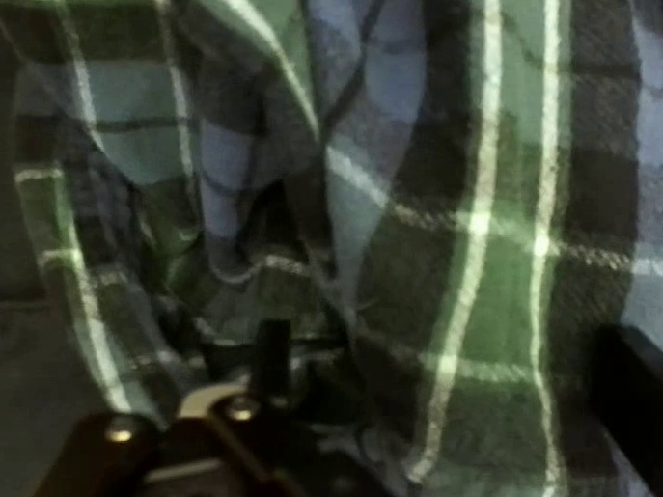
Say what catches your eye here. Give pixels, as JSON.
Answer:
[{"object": "green-and-navy plaid shirt", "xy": [513, 130]}]

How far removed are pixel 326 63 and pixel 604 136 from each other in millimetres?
65

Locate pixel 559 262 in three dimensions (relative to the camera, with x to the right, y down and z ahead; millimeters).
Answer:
(51, 3, 159)

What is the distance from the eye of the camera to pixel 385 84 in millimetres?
156

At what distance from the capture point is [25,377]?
0.246 metres

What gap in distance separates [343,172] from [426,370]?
0.045 m

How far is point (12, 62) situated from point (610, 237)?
7.92 inches

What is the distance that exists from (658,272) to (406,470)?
0.241 ft

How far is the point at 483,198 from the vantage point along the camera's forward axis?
0.146m

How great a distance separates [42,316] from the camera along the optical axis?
244mm

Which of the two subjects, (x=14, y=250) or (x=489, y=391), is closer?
(x=489, y=391)

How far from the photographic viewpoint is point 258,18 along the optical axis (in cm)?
13.3

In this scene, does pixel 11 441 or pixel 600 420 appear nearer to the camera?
pixel 600 420

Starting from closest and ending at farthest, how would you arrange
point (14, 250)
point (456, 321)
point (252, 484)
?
point (252, 484) → point (456, 321) → point (14, 250)

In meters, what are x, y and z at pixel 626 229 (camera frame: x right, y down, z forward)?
(0.067, -0.004, 0.162)

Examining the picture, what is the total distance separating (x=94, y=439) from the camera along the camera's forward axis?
0.107m

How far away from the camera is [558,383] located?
15.6 centimetres

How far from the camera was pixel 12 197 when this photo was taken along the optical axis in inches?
9.76
